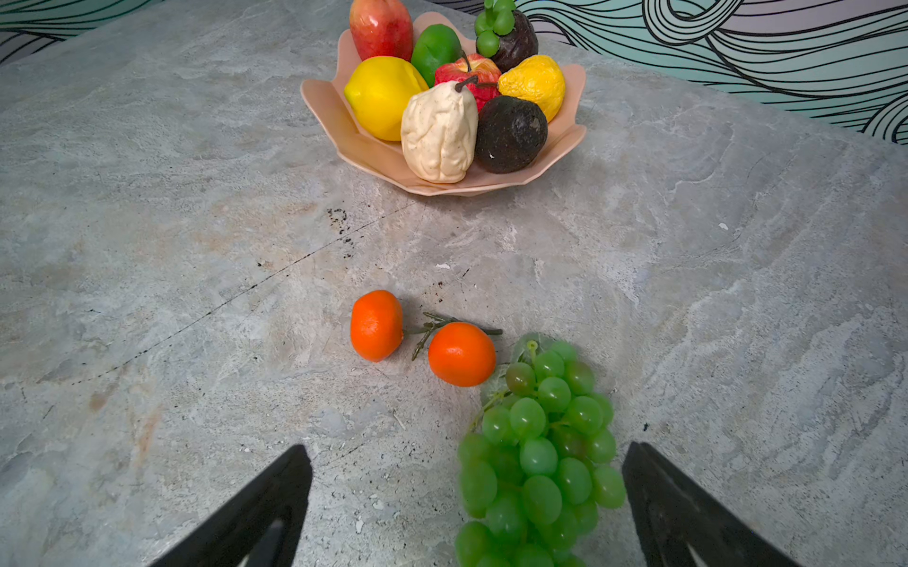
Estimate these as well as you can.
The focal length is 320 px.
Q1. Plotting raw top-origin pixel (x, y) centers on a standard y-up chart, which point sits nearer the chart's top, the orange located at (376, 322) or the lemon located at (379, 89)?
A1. the orange

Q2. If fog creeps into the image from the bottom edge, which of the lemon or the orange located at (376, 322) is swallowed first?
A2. the orange

